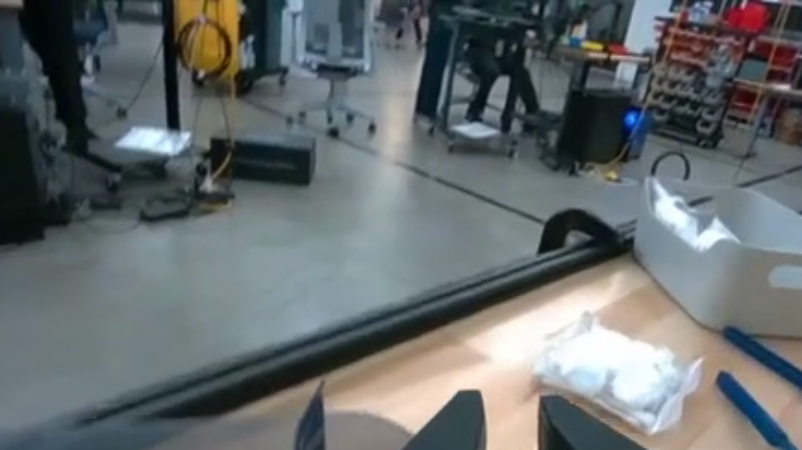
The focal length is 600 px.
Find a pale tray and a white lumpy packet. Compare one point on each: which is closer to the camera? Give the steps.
Pale tray: at (749, 252), depth ≈ 46.9 cm
White lumpy packet: at (612, 367), depth ≈ 38.5 cm
Compare the depths: 38.5 < 46.9
Closer: white lumpy packet
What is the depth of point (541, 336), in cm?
45.5
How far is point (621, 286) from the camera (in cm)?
56.4
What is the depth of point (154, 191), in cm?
280.7
